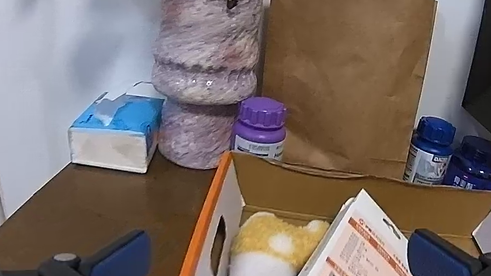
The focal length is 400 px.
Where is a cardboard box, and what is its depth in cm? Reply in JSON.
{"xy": [481, 222], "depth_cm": 44.3}
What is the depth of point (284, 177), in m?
0.429
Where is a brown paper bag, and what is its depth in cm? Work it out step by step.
Pixel: (347, 50)
Endpoints: (266, 29), (428, 50)
Size in the image = √((428 − 266)² + (50 − 29)²) = 163 px
Physical size ≈ 20.8 cm
Distance = focal length × physical size / size in the image = 400 × 20.8 / 163 = 51.0 cm
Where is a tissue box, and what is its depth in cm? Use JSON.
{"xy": [114, 135], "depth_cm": 45.9}
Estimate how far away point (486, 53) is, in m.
0.480
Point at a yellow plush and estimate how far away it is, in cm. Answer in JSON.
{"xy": [272, 249], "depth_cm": 31.4}
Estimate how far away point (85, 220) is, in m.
0.379
